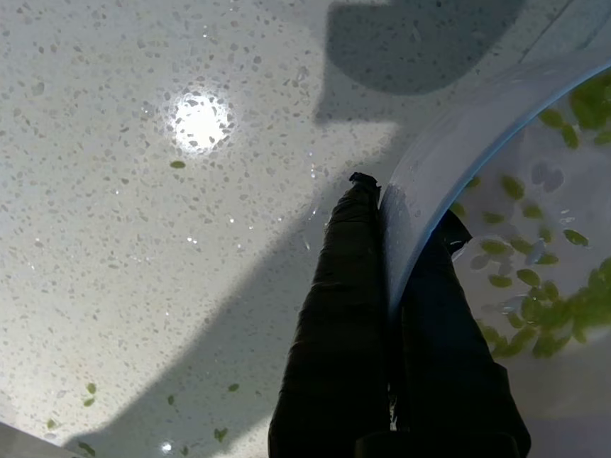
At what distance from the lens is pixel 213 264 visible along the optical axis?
0.294 meters

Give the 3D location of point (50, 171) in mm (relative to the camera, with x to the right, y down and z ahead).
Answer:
(-139, -32, 259)

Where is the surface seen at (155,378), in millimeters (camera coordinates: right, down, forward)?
(-107, 107, 331)

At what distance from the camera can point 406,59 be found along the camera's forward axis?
248 millimetres

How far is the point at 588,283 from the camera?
16.1cm

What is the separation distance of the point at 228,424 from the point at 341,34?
0.289m

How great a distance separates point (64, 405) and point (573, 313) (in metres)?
0.341

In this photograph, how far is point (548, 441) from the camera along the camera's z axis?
153mm

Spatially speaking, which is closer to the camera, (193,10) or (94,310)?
(193,10)

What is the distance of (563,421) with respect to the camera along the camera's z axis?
0.508 feet

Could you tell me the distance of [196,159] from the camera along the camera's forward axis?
263 mm

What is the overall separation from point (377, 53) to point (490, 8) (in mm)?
65

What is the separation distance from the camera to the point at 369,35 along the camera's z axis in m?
0.241

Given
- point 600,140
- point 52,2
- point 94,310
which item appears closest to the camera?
point 600,140

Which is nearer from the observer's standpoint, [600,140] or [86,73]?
[600,140]

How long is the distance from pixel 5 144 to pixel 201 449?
259mm

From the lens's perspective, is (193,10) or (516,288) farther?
(193,10)

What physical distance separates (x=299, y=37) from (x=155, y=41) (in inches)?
2.84

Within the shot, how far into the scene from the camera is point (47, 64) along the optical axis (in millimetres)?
235

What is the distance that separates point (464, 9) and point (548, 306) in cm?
16.4

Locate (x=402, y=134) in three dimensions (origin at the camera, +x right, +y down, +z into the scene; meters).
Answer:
(0.057, -0.055, 0.266)

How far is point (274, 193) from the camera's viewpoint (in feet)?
0.907

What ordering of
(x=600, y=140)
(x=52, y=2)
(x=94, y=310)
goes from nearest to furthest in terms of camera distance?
(x=600, y=140)
(x=52, y=2)
(x=94, y=310)
